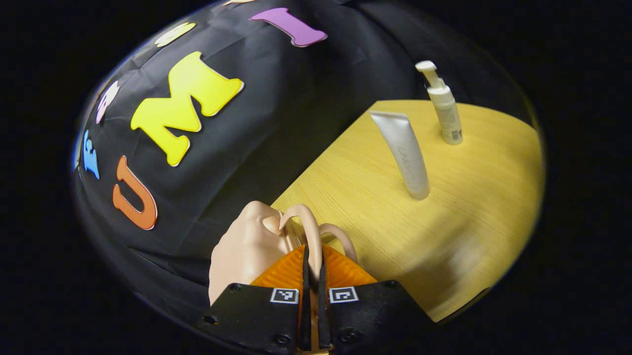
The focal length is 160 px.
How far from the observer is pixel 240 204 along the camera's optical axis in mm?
470

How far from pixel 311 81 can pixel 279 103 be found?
0.129 metres

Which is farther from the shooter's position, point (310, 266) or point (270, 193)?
point (270, 193)

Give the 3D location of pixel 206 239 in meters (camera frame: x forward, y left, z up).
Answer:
(0.469, 0.422, -0.258)

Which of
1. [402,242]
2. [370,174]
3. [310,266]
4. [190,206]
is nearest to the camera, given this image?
[310,266]

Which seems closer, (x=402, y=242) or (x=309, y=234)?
(x=309, y=234)

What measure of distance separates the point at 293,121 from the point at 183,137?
335 millimetres

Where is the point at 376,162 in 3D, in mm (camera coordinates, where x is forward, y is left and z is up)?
(340, -141, 47)

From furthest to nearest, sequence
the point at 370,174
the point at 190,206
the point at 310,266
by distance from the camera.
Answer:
the point at 190,206 → the point at 370,174 → the point at 310,266

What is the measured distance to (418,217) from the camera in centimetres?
19.9

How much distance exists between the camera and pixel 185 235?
429 mm

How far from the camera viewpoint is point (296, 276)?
85 millimetres

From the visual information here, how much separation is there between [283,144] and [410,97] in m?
0.615

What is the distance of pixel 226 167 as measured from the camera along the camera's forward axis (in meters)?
0.407

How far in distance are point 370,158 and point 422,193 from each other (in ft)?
0.599

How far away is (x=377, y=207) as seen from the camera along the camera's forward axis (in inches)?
10.47

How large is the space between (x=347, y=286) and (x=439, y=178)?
24.7cm

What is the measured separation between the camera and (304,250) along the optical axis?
4.76 inches

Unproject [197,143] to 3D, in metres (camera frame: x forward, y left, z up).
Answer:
(0.347, 0.334, 0.120)

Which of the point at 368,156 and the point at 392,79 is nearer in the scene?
the point at 368,156

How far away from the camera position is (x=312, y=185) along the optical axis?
444 mm

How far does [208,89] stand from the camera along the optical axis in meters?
0.294

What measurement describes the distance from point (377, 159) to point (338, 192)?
128 millimetres
